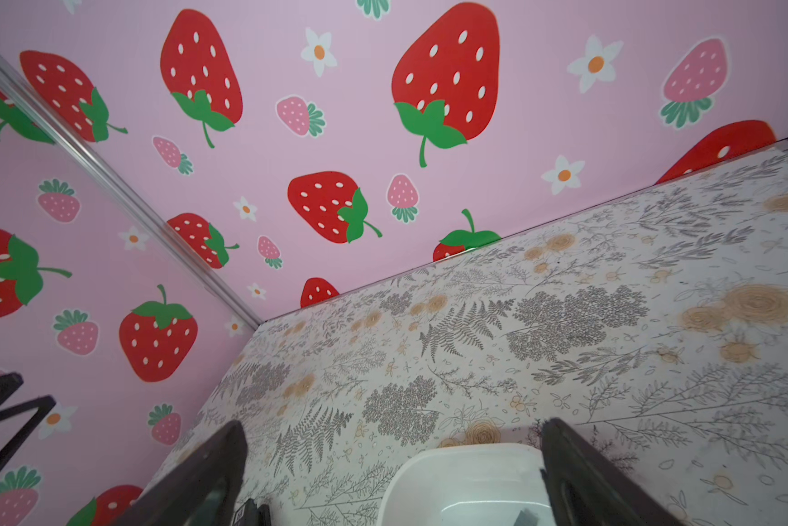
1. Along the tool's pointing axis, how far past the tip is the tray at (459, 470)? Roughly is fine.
4 in
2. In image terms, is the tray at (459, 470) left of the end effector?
No
